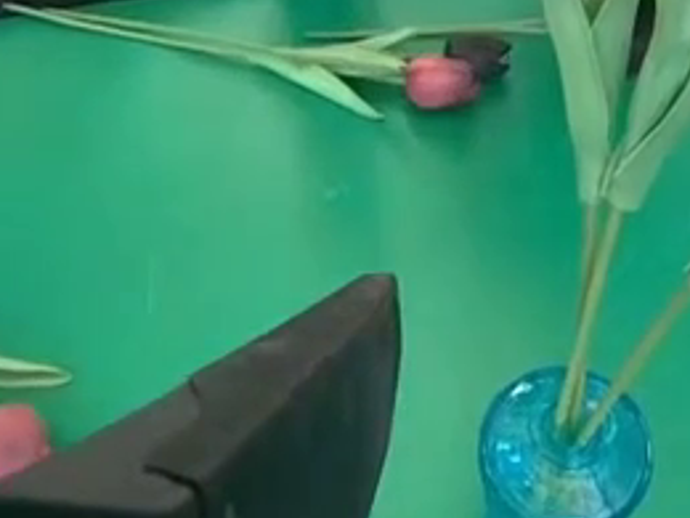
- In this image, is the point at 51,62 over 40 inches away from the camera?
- no
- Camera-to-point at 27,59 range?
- 24.5 inches
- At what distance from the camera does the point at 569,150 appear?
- 21.3 inches
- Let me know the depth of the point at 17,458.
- 16.4 inches
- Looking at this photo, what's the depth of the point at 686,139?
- 21.3 inches
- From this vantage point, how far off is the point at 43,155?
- 22.3 inches
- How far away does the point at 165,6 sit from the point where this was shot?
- 25.5 inches
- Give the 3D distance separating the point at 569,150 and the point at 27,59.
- 14.4 inches
